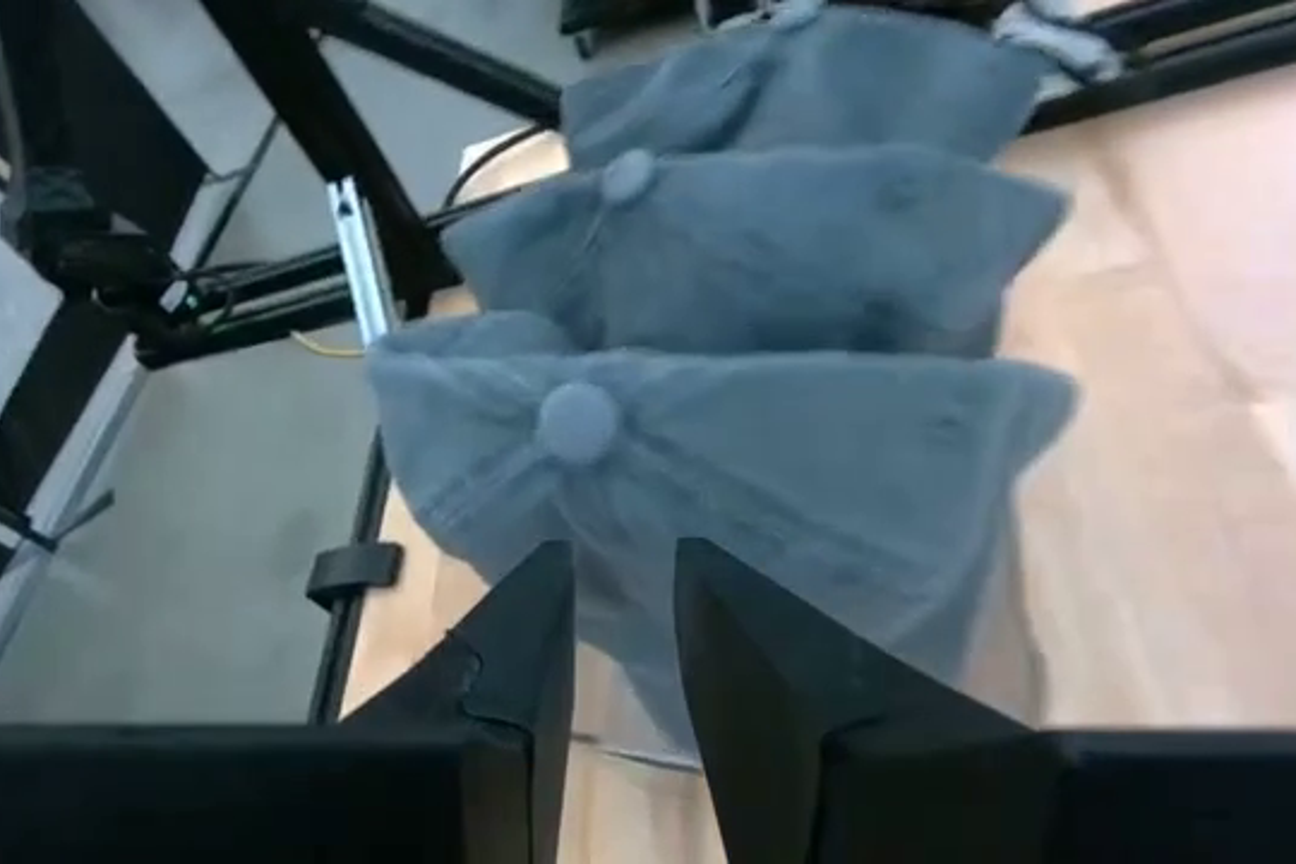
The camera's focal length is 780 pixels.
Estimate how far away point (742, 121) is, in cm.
27.1
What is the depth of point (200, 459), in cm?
209.7
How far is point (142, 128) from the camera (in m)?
2.831
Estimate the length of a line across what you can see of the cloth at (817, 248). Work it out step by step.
Actual size ≈ 18.0 cm
Opposite edges: (445, 245), (1035, 250)
Size in pixels = sqrt((1035 - 445)^2 + (250 - 245)^2) = 590 px
